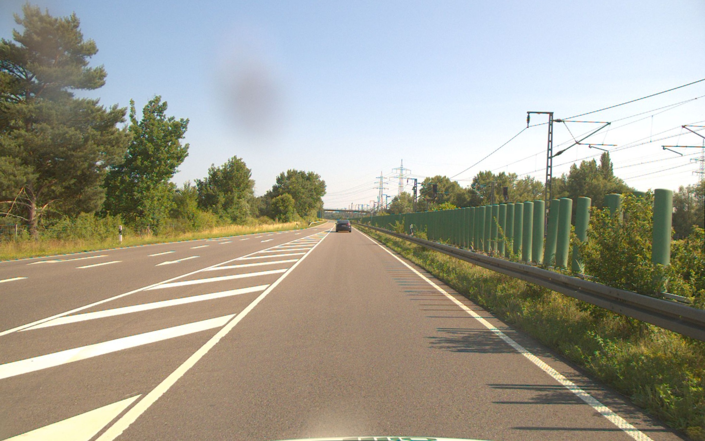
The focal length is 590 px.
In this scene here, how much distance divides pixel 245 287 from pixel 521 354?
758cm

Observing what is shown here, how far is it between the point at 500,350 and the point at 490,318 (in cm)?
240

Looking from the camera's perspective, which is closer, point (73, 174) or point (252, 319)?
point (252, 319)

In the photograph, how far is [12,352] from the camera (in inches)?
265

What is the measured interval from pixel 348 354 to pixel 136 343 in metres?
2.63

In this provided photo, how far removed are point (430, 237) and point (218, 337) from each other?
19599 mm

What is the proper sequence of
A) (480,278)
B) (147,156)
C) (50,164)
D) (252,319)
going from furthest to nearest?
(147,156)
(50,164)
(480,278)
(252,319)

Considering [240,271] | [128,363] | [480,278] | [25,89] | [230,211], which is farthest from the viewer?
[230,211]

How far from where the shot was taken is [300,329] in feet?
27.3

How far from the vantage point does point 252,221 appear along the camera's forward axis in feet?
237

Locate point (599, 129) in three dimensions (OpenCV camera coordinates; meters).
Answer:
(15.03, -5.18, 36.97)

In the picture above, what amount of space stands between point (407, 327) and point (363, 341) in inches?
47.1

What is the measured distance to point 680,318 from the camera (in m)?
6.21

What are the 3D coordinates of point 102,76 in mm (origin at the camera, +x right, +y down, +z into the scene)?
(-13880, -7246, 32118)

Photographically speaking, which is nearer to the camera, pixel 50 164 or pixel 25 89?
pixel 25 89

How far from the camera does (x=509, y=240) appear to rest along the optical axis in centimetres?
1291

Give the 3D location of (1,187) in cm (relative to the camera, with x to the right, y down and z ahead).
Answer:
(-1613, -128, 2678)

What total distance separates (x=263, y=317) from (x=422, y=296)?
3.92m

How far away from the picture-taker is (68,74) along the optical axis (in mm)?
28921

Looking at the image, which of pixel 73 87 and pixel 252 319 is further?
pixel 73 87

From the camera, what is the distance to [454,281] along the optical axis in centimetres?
1434

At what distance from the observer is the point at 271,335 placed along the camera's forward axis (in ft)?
25.8

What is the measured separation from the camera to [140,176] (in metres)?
39.1
